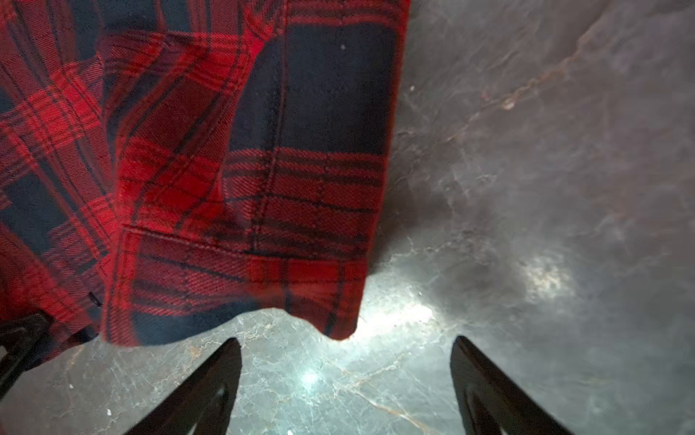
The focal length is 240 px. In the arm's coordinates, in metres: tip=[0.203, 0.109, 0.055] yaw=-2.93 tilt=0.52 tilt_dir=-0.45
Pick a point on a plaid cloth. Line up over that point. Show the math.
Plaid cloth: pixel (196, 121)
Spot straight below the gripper: (351, 333)
Error right in the picture ≈ -0.076 m
Error up in the picture ≈ 0.086 m
Picture right, in the arm's axes = (cos(yaw), sin(yaw)) = (cos(-2.93), sin(-2.93)) = (-0.978, -0.210)
Picture up, in the arm's axes = (-sin(yaw), cos(yaw)) = (0.210, -0.978)
Move = error right * picture right + error up * picture up = -0.076 * (-0.978, -0.210) + 0.086 * (0.210, -0.978) = (0.092, -0.068) m
Goal = tip + move = (0.203, 0.109) + (0.092, -0.068) = (0.295, 0.041) m
Distance to move = sqrt(0.092^2 + (-0.068)^2) = 0.114 m
Lined up before the move (within 0.02 m)? 0.114 >= 0.02, so no
